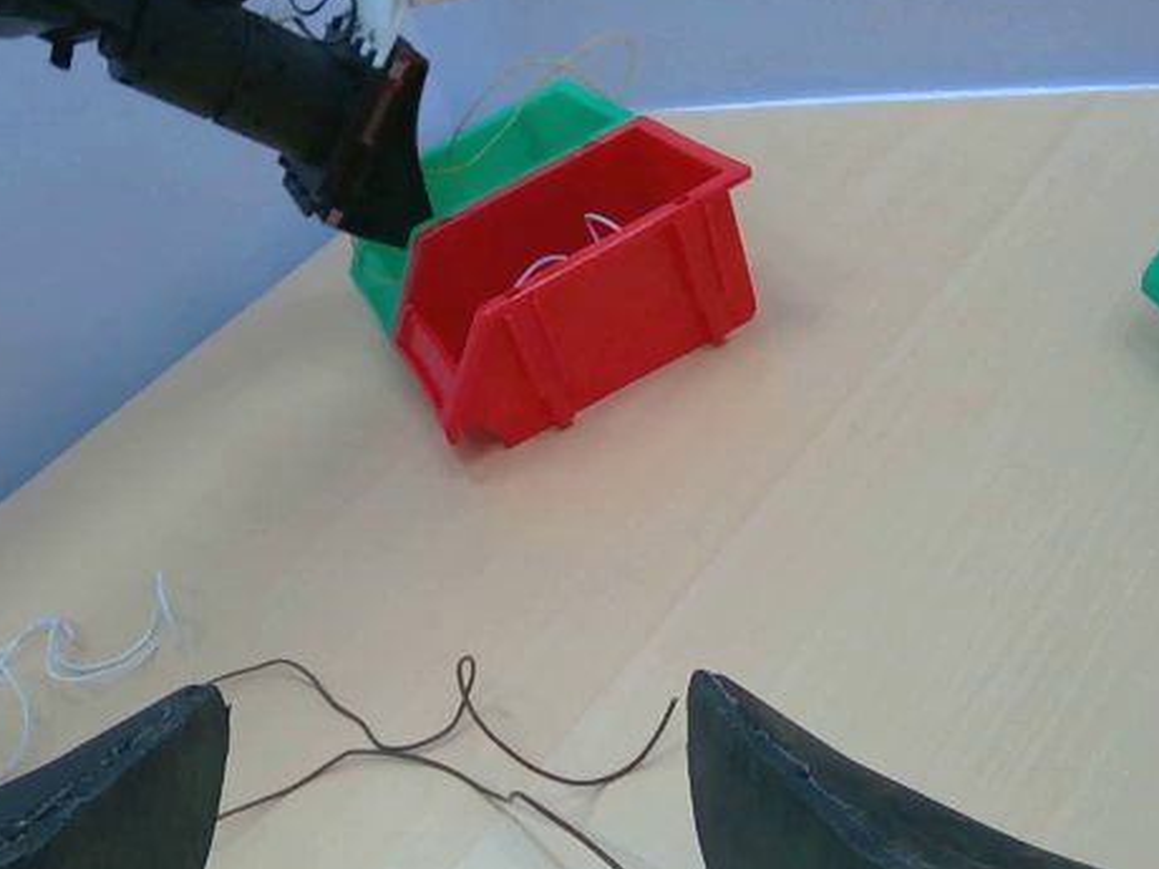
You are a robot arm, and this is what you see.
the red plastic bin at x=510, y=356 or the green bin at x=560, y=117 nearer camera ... the red plastic bin
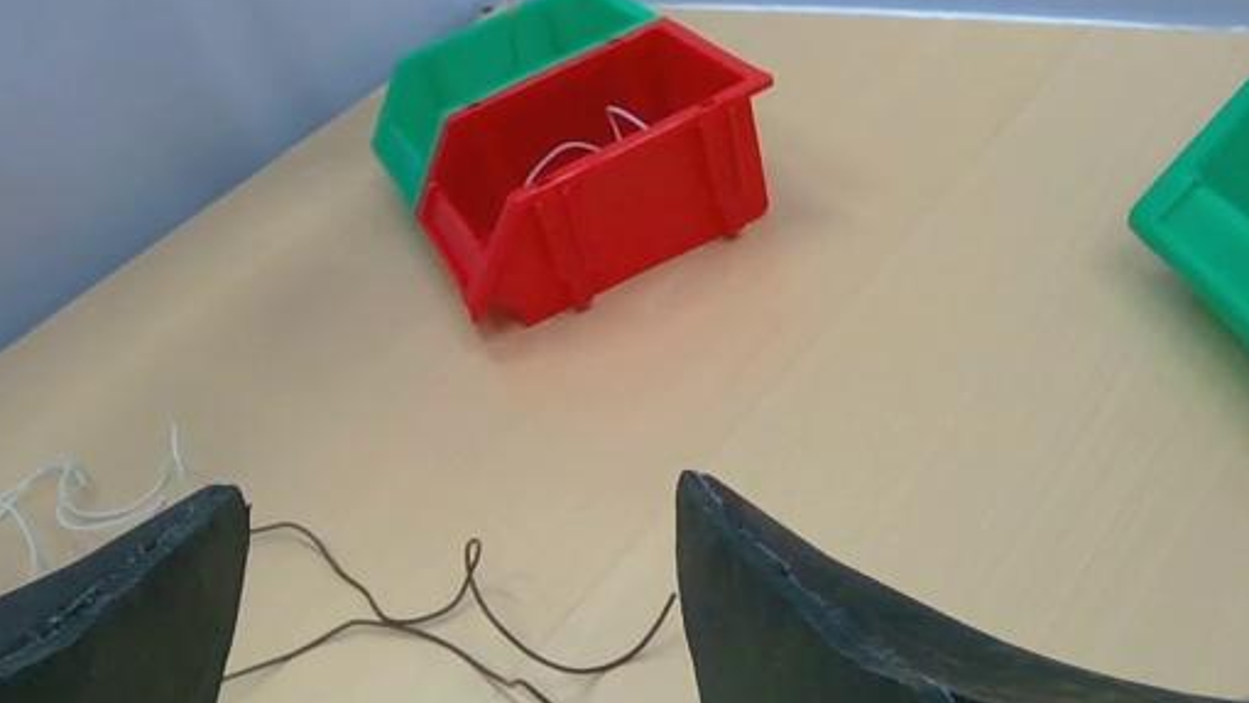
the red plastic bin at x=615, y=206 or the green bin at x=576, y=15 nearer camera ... the red plastic bin
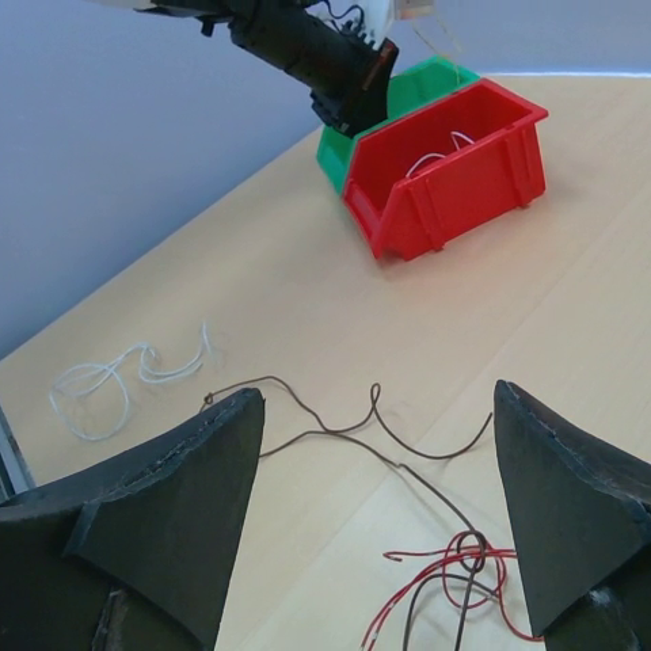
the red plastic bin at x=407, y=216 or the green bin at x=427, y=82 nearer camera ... the red plastic bin
